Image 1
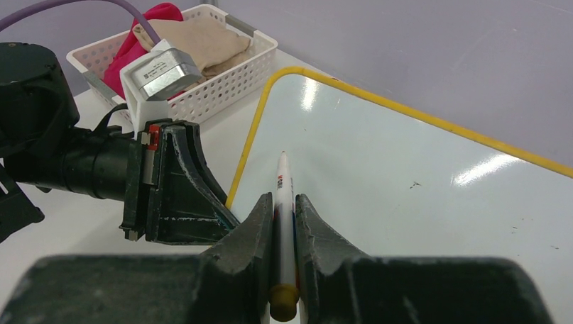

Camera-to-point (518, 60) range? about 45.9 cm
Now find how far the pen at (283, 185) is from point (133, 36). about 51.1 cm
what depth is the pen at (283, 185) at about 16.5 cm
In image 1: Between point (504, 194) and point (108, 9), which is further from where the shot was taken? point (108, 9)
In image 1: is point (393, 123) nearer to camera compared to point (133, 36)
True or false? true
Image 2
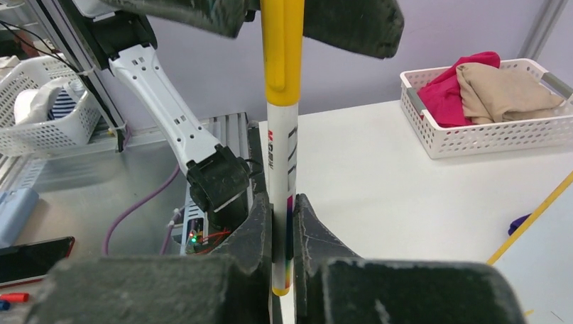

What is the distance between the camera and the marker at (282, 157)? about 10.0 cm
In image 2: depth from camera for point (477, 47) about 74.3 cm
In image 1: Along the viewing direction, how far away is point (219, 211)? about 26.1 cm
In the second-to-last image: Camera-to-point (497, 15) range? about 44.1 cm
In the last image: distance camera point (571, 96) about 57.7 cm
